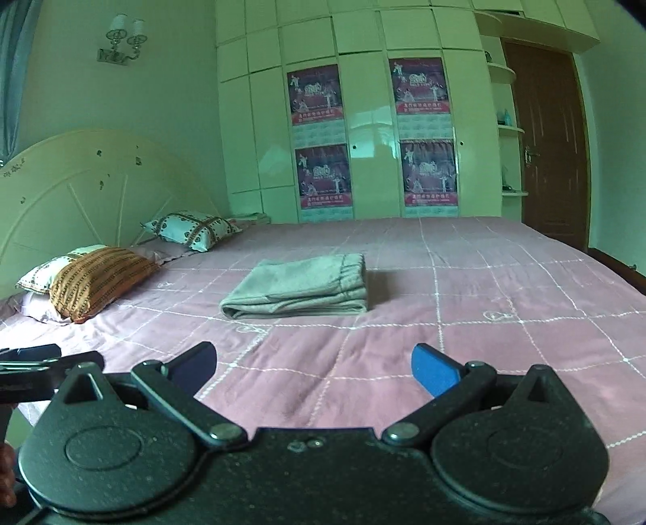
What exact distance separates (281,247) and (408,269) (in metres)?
0.515

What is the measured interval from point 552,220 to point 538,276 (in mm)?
2288

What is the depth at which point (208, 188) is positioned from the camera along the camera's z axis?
2018 mm

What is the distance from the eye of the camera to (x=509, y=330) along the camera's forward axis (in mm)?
405

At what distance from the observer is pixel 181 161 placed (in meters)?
1.658

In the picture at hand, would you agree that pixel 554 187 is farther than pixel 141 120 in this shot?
Yes

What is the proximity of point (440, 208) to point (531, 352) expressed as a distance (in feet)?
5.860

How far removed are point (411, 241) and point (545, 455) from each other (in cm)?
101.6

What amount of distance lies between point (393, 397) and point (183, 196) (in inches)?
70.23

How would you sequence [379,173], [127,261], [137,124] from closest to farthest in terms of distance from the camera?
[127,261], [137,124], [379,173]

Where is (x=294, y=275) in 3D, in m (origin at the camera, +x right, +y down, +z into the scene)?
(-0.051, 0.000, 0.687)

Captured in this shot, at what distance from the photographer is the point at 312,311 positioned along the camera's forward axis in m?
0.578

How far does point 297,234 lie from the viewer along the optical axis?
1326mm

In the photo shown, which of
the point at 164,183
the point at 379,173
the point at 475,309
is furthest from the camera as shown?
the point at 379,173

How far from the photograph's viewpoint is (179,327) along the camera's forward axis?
0.558 meters

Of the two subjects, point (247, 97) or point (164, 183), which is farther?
point (247, 97)

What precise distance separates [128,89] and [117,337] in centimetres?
147.2

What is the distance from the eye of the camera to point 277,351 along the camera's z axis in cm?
44.6

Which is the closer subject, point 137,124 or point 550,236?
point 137,124

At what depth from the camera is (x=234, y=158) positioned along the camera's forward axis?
7.120ft

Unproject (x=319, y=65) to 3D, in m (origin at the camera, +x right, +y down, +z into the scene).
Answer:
(0.019, -1.507, 1.776)

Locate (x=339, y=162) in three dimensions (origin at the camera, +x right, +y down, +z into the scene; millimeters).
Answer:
(154, -795, 2003)

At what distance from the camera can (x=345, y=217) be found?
212.8 cm
